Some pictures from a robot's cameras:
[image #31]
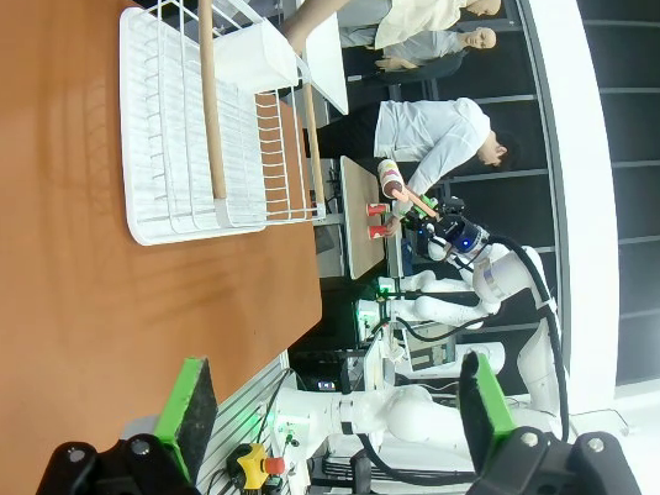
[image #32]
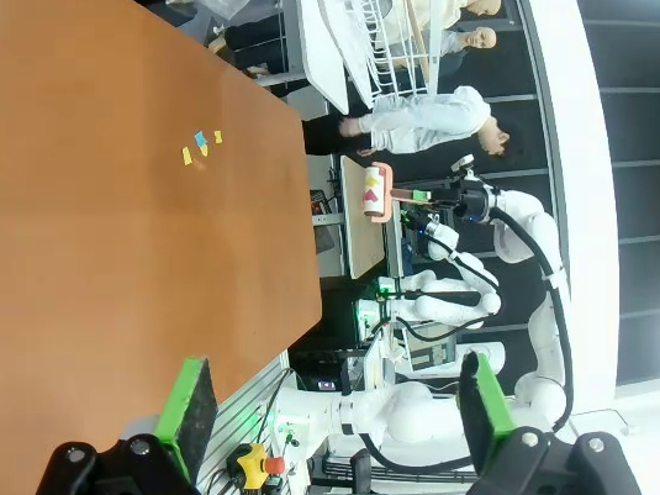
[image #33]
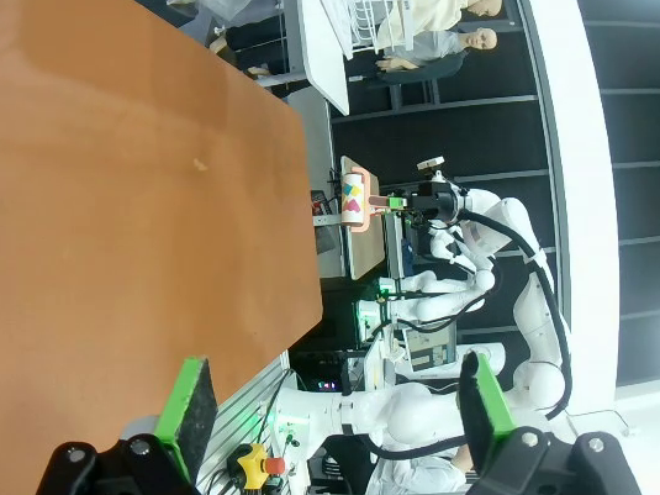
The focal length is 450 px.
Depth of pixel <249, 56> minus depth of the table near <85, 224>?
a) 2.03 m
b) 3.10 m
a
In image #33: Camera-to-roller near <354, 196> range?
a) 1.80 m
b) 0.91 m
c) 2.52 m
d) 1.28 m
b
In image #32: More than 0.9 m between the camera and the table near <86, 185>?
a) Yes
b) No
b
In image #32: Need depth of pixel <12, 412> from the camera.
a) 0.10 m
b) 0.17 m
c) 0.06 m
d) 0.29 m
d
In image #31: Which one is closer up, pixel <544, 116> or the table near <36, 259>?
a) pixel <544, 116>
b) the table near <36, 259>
b
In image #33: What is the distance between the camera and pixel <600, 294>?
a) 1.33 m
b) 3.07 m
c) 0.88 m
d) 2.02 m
b
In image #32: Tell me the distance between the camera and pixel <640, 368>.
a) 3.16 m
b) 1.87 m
a
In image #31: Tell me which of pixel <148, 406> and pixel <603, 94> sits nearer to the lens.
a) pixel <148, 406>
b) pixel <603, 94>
a
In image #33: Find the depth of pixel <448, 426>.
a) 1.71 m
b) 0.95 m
b
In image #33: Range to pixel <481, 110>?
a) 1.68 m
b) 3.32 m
b
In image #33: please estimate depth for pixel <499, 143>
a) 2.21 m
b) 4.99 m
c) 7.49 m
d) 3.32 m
d
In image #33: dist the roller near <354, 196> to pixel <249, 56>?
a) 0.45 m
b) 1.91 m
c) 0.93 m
b
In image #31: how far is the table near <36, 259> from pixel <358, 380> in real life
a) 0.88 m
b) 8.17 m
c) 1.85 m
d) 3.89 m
c
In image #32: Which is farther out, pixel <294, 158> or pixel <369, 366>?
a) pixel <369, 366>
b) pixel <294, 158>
a
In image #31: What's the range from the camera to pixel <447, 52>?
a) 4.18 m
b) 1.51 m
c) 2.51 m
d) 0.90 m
c
